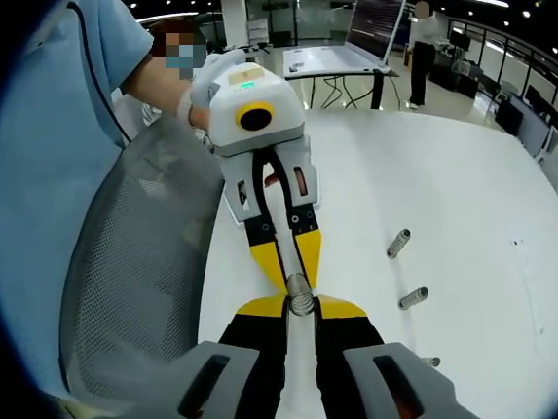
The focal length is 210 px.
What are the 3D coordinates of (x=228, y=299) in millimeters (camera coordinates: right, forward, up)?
(-68, 248, -117)

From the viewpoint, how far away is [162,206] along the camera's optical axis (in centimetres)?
27.3

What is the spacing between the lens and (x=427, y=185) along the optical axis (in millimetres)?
319

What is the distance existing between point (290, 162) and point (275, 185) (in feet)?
0.649

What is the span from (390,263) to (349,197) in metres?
0.129

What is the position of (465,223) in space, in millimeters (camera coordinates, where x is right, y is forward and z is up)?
(330, 255, -27)

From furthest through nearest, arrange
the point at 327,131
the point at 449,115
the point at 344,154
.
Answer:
the point at 449,115
the point at 327,131
the point at 344,154

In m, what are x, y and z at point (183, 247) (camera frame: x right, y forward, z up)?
(-0.147, 0.289, -0.058)

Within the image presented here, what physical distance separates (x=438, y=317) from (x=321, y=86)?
116.35 inches

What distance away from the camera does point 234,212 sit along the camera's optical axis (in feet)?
0.538

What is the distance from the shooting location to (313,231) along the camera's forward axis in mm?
166

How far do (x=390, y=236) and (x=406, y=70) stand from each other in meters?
5.144

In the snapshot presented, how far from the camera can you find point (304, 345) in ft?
0.660

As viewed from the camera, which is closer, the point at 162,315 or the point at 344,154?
the point at 162,315

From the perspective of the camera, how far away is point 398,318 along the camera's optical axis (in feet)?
0.653

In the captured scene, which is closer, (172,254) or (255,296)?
(255,296)

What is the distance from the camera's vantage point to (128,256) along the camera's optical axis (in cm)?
20.8

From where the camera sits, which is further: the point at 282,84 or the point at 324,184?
the point at 324,184

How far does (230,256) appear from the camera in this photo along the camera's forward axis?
0.943 feet

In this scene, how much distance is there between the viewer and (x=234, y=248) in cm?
29.5

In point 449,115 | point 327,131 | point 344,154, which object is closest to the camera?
point 344,154

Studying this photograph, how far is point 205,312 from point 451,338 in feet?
1.091

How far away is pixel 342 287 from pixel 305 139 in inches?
7.21
